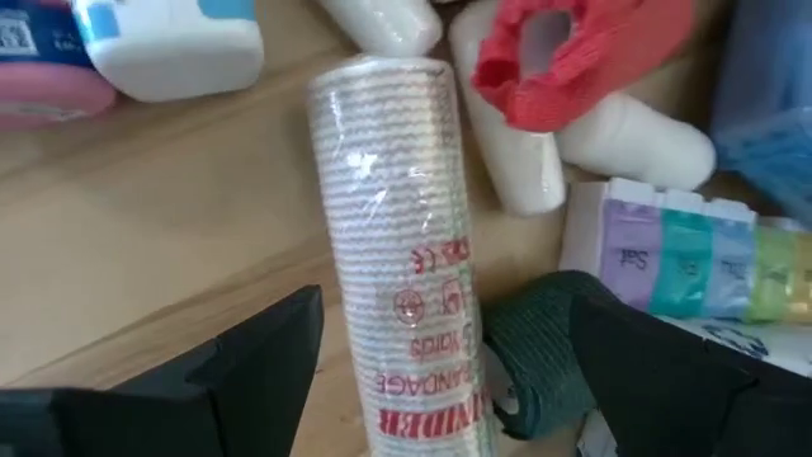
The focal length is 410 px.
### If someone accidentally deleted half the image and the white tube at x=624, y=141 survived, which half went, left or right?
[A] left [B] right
[A] left

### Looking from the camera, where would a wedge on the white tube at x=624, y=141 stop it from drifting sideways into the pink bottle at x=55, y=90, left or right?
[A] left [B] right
[A] left

